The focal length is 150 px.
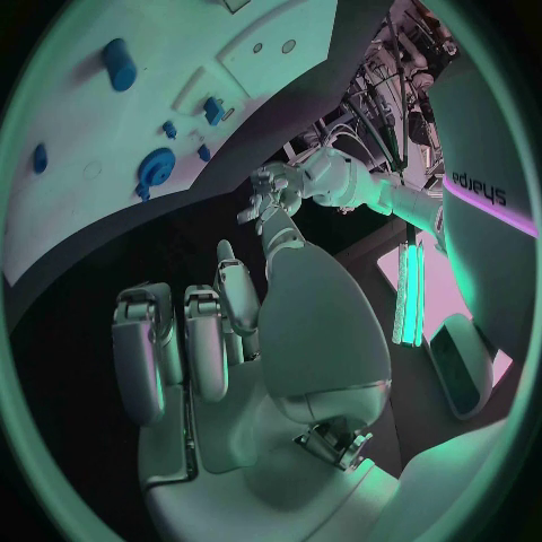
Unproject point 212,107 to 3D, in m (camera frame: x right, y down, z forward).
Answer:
(-0.066, -0.159, 0.137)

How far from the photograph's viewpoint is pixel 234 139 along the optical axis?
293 mm

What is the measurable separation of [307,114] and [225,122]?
13.91 inches

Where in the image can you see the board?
(261, 68)

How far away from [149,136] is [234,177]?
1.570 feet

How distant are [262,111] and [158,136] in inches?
8.55

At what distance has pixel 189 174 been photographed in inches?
11.10

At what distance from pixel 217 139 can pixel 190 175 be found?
0.306ft

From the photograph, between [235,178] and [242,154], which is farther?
[235,178]

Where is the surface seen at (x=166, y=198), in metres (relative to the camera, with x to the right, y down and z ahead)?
(-0.240, -0.139, 0.300)

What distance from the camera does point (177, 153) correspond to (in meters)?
0.193

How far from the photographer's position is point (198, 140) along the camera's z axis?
0.677 feet

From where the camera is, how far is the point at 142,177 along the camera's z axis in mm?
157

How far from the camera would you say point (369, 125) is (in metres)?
0.435

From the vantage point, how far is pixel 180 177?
26.3cm

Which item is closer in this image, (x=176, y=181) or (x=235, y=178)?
(x=176, y=181)

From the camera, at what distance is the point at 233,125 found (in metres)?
0.238

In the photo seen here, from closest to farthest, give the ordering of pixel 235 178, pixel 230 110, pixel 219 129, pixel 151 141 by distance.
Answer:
pixel 151 141 → pixel 230 110 → pixel 219 129 → pixel 235 178
